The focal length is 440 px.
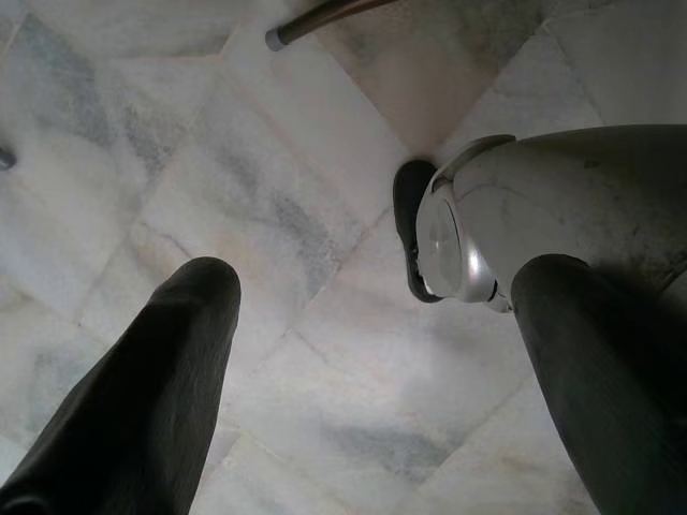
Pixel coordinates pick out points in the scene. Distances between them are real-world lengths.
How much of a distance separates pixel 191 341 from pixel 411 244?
519mm

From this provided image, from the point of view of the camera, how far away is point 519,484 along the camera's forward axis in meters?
0.68

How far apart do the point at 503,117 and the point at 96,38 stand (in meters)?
0.56

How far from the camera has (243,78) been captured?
582 mm

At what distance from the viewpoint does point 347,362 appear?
2.154ft

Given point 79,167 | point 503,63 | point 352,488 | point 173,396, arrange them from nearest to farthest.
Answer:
1. point 173,396
2. point 503,63
3. point 79,167
4. point 352,488

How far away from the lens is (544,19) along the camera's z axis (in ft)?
1.81

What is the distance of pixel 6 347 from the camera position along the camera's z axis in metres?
0.69

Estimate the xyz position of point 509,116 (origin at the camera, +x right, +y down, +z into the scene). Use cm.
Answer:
(21.3, -18.3, 57.4)

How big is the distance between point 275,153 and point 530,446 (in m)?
0.58

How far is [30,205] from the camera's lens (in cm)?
64.1

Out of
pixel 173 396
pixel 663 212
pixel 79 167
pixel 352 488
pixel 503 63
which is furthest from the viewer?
pixel 352 488

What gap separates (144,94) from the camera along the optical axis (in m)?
0.60

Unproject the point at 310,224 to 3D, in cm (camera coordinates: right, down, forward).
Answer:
(-5.2, -4.3, 61.7)

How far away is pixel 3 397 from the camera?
71.6 cm

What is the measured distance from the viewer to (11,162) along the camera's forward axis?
625mm

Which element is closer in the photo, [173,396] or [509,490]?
[173,396]

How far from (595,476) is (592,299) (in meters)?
0.03

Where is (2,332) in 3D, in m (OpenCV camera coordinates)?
(-0.549, 0.123, 0.690)

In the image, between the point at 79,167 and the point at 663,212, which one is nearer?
the point at 663,212

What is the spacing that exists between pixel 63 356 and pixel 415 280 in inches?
22.40

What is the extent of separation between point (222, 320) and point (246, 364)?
613mm

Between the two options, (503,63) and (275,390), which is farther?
(275,390)
